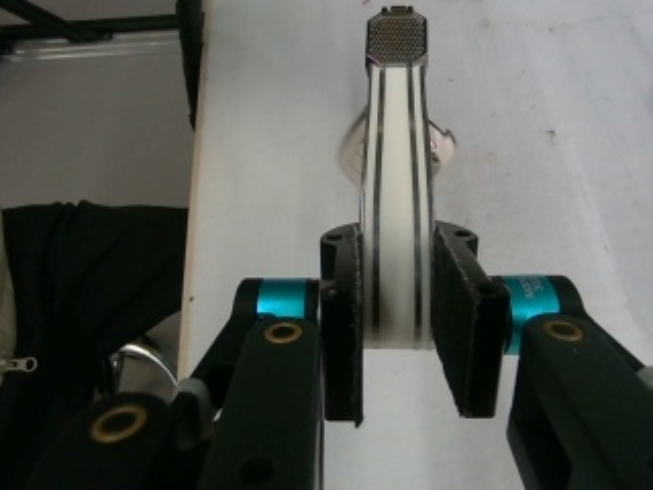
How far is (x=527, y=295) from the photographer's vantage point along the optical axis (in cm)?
7.5

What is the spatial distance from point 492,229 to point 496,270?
1.13 inches

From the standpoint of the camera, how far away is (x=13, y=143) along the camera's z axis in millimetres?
1195

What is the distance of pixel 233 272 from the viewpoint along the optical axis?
28.3 centimetres

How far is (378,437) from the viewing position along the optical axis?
0.229m

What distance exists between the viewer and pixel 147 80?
1.269 metres

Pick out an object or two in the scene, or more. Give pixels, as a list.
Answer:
- key fob (396,194)

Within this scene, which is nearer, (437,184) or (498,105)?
(437,184)

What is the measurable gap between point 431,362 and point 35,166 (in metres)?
1.232

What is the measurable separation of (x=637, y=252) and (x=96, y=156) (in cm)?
119.9

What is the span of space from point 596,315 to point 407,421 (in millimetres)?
125

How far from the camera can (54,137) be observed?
3.915ft

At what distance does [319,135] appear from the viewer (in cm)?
33.1

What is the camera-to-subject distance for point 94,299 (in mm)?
404

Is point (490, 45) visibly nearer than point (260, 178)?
No

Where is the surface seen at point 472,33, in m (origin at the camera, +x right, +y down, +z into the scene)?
(0.124, -0.179, 0.368)

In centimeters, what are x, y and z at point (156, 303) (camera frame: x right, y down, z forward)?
(-15.8, 5.4, 42.1)

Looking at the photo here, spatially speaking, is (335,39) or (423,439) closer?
(423,439)
